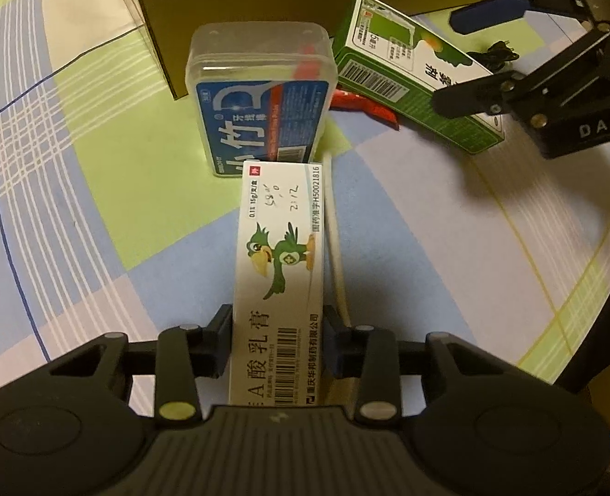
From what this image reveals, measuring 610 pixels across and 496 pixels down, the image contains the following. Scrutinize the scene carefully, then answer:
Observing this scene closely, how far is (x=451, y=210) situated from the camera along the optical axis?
6.46 inches

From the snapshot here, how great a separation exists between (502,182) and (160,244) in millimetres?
184

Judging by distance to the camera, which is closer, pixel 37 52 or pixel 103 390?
pixel 103 390

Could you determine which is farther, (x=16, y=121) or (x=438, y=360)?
(x=16, y=121)

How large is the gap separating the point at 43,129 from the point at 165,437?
0.193 m

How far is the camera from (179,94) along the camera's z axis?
0.162 metres

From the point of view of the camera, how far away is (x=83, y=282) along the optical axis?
5.48 inches

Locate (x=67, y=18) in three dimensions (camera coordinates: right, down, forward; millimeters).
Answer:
(-175, -171, 165)

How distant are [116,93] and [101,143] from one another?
32mm

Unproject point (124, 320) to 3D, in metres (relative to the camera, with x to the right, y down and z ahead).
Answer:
(-0.081, 0.033, 0.139)

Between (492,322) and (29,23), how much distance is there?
1.272 ft

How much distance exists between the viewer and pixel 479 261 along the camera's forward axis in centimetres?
16.1

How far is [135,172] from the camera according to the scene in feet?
0.498

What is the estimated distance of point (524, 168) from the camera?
17.4 centimetres

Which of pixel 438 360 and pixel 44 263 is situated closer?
pixel 438 360

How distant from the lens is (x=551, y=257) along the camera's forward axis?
16.6 cm

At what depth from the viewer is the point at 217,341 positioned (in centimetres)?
10.4

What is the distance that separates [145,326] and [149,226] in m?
0.046

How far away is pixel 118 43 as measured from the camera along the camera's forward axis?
6.51 inches

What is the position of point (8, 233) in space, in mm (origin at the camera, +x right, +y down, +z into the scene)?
(-165, -6, 138)
